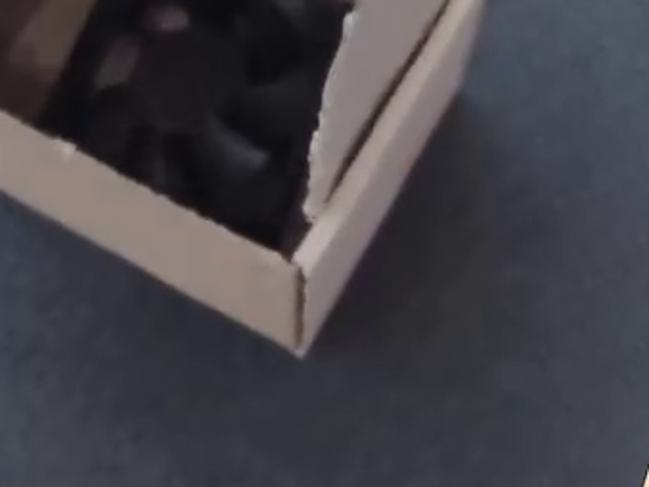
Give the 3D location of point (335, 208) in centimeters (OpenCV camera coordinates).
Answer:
(0.3, -1.0, 30.6)

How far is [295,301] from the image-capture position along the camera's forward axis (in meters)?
0.322

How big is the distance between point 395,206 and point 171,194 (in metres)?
0.084

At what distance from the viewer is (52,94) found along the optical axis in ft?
1.261

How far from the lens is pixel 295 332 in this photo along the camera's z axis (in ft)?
1.170

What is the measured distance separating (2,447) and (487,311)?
0.614 feet

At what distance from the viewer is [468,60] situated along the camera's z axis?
414 millimetres

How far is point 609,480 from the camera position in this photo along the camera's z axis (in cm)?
36.7

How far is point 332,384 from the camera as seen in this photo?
0.379 m

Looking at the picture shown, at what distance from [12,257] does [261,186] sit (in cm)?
10.1

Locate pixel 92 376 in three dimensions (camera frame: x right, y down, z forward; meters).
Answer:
(-0.085, 0.049, 0.381)

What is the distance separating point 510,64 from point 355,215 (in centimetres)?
12.8

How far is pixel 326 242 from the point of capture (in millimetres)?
303

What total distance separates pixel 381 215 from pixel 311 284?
8.0cm

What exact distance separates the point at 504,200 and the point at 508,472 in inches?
4.04

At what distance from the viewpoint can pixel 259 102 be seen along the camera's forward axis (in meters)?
0.390

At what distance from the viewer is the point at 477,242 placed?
0.393 metres

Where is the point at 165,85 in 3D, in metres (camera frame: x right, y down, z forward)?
(-0.057, -0.058, 0.379)
